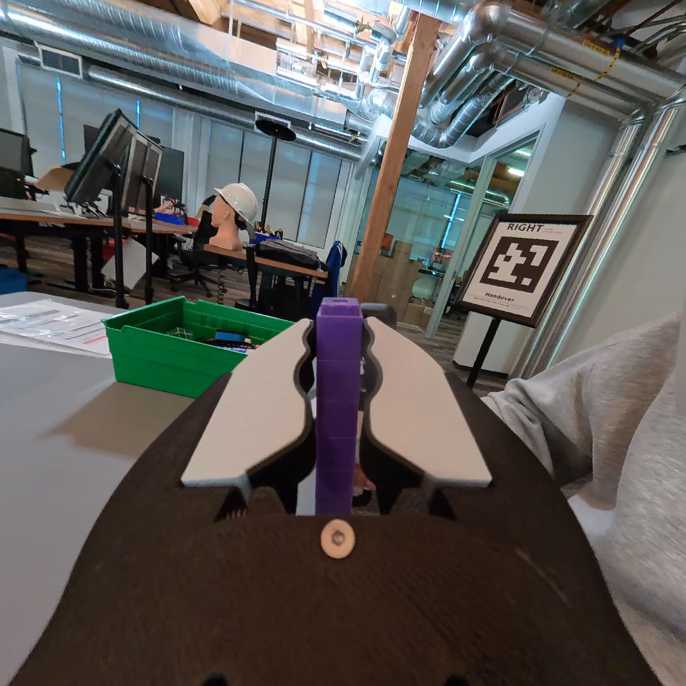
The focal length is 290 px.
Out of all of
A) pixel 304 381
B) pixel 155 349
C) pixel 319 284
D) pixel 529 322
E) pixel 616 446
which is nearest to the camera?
pixel 304 381

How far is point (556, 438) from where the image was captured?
375mm

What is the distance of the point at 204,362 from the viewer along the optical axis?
0.424 meters

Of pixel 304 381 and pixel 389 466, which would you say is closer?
pixel 389 466

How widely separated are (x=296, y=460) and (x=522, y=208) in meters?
3.297

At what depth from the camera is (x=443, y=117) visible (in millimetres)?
3308

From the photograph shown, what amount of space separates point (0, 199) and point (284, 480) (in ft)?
11.182

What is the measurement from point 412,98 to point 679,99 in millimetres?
1843

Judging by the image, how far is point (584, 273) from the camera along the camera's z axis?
2.452 metres

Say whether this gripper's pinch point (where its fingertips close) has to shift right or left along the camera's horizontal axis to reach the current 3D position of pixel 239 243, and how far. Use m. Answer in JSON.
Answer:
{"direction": "left", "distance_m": 0.653}

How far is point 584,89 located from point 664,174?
0.874 metres

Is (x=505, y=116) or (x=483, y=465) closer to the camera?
(x=483, y=465)

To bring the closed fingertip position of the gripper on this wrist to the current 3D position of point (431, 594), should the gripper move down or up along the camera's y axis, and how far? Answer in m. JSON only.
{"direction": "down", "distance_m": 0.047}

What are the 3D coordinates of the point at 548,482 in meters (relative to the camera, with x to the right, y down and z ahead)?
(0.045, 0.030, 0.063)

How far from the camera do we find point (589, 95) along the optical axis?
7.081 ft

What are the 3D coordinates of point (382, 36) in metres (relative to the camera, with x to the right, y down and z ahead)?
(0.311, -2.436, 2.291)

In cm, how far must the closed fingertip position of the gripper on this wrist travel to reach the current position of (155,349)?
38.9

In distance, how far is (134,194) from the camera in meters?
1.235

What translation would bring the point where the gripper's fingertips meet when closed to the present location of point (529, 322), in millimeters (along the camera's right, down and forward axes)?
(495, -46, 616)

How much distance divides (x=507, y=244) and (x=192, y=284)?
399.1 centimetres

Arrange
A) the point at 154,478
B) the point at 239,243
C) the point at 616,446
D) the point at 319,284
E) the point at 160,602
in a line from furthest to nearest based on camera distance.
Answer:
the point at 319,284 → the point at 239,243 → the point at 616,446 → the point at 154,478 → the point at 160,602

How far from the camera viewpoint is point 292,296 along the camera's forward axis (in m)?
2.416

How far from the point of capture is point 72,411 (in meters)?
0.374

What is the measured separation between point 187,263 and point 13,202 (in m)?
1.501

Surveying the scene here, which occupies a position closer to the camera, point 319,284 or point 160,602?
point 160,602

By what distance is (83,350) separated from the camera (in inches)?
20.23

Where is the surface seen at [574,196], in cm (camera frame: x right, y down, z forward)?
(210.6, -133.3, 261.6)
